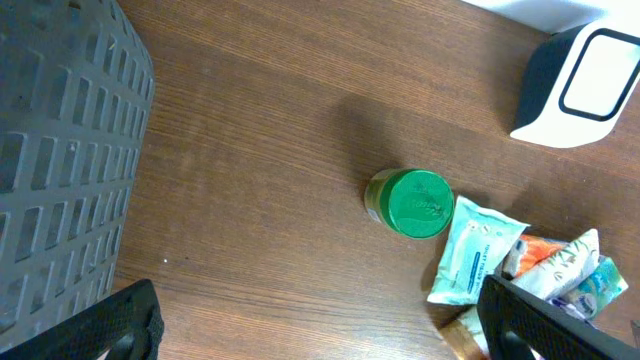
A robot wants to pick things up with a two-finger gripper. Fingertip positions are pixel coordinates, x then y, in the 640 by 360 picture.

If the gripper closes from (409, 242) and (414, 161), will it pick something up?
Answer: Yes

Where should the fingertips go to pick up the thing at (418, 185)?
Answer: [[399, 244], [418, 160]]

